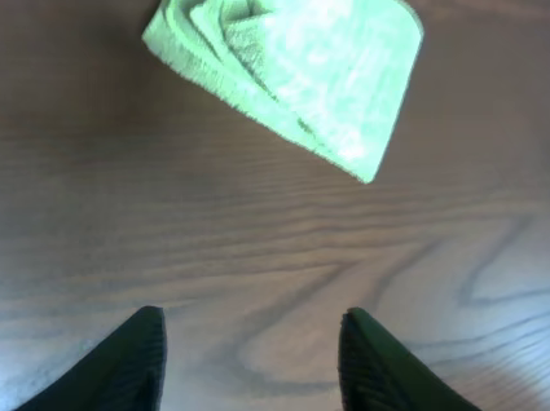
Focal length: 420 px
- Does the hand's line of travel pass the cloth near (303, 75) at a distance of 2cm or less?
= no
